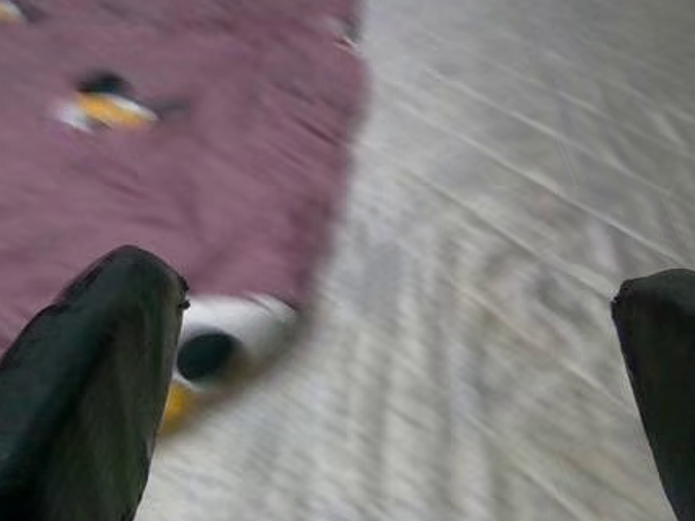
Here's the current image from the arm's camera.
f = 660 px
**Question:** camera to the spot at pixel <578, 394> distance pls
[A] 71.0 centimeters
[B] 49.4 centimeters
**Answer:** B

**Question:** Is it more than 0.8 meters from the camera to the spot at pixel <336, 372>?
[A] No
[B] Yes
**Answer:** A

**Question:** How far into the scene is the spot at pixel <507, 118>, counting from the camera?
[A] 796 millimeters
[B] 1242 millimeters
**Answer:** A

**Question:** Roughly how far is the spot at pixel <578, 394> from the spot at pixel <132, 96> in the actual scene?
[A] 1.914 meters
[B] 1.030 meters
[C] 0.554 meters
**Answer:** C

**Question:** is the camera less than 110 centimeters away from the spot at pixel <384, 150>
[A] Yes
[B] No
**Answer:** A

